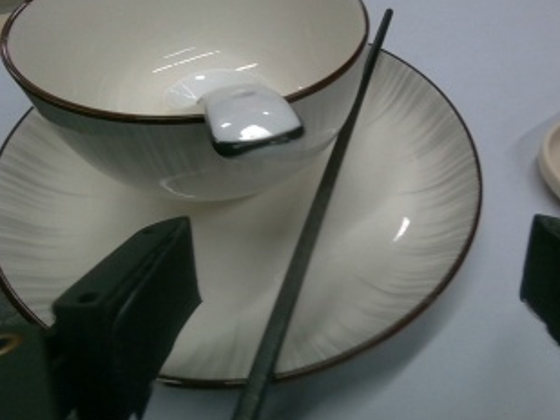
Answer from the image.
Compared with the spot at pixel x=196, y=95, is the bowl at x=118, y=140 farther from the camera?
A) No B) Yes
A)
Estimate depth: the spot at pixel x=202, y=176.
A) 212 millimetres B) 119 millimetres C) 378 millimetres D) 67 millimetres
B)
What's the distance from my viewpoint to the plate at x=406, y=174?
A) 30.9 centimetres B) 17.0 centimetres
B)
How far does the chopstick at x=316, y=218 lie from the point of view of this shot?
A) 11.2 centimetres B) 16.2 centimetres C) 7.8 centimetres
B)
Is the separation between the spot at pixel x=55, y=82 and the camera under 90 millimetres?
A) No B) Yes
A)
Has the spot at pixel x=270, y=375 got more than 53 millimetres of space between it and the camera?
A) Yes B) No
A)
